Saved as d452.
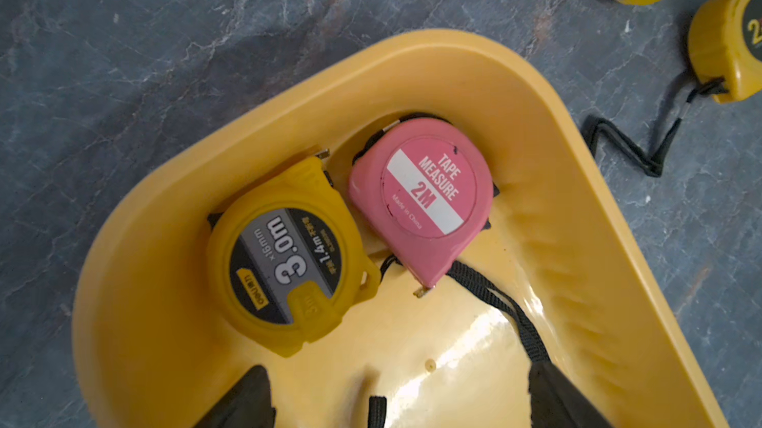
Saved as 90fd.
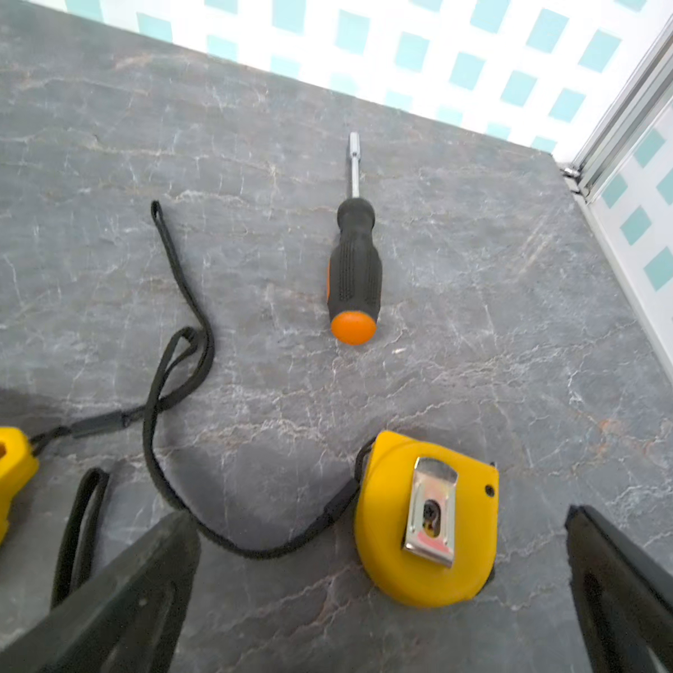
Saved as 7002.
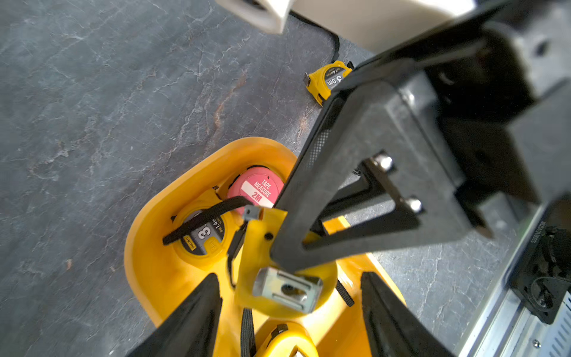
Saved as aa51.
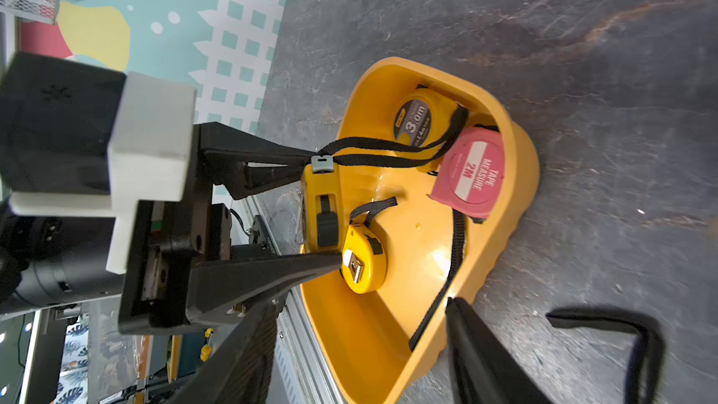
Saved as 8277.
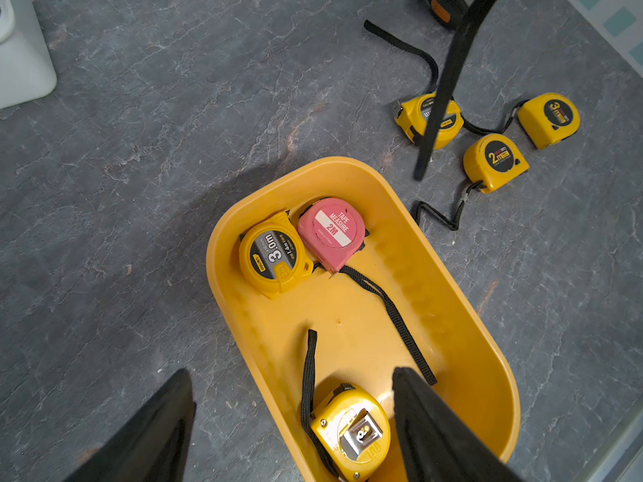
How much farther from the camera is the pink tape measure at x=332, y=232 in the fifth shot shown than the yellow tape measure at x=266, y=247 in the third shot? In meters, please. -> 0.153 m
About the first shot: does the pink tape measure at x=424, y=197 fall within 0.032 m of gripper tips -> No
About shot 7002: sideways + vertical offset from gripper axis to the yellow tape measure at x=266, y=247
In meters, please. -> Left 0.011 m, then up 0.015 m
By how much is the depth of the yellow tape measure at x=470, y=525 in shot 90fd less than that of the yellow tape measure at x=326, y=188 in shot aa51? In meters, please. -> 0.023 m
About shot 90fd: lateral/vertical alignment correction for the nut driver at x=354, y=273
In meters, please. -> Left 0.014 m, then up 0.024 m
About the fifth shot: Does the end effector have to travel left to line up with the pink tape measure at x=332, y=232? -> No
